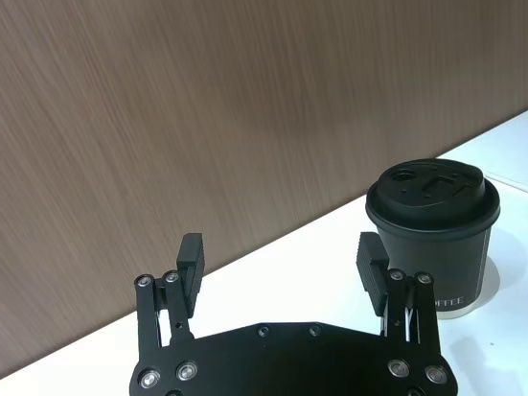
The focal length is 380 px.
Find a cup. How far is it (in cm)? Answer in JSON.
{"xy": [433, 209], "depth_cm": 24.7}
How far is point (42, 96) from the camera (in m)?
0.30
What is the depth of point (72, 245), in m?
0.35
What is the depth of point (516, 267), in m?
0.32
